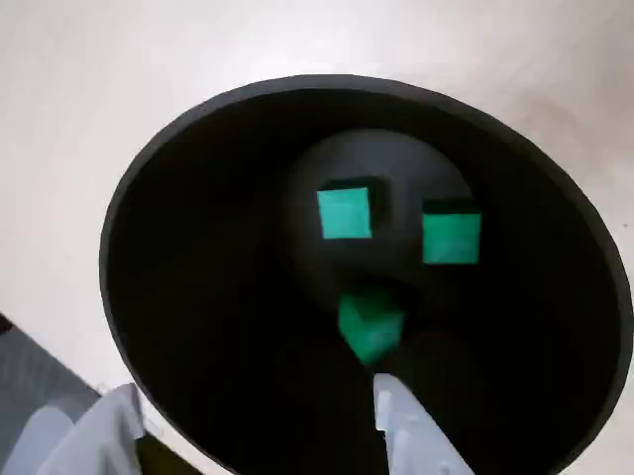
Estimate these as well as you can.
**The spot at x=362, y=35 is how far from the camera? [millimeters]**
~130 millimeters

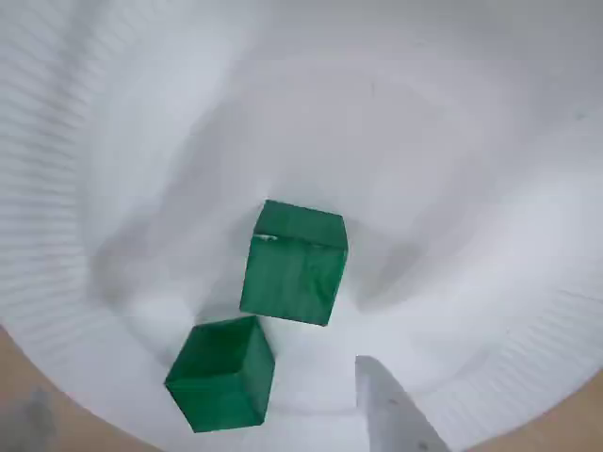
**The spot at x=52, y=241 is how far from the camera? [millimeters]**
~87 millimeters

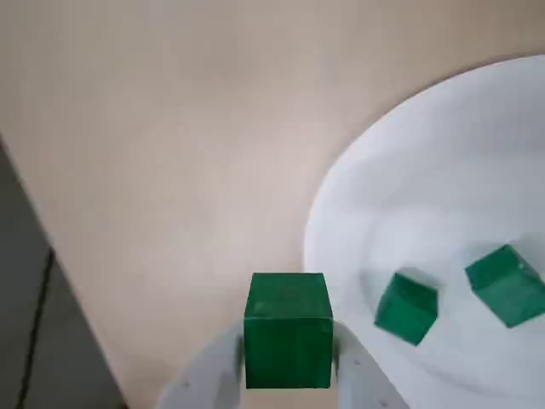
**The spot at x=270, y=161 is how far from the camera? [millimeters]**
~137 millimeters

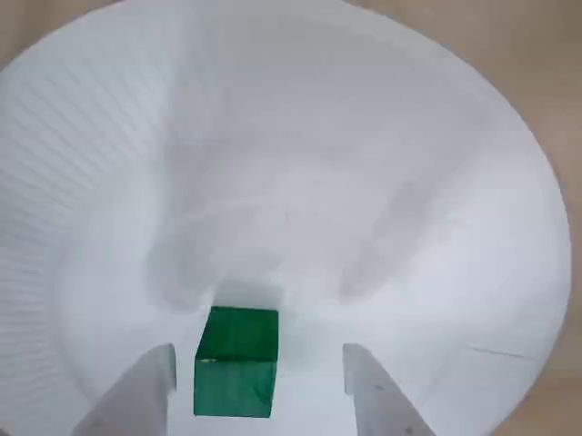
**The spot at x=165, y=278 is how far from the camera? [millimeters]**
~91 millimeters

